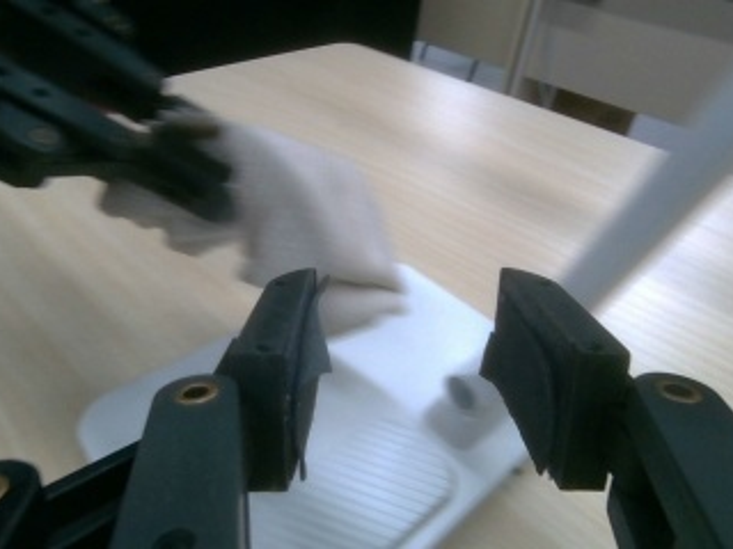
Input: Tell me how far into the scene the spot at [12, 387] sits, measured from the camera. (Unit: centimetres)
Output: 20.5 centimetres
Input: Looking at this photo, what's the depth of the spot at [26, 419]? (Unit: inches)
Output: 7.7 inches
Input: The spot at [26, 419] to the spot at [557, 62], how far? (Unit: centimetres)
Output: 173.9 centimetres
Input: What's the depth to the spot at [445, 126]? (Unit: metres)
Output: 0.457 metres
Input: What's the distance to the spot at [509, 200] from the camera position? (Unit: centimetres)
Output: 36.4 centimetres
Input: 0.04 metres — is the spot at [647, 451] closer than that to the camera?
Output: nope
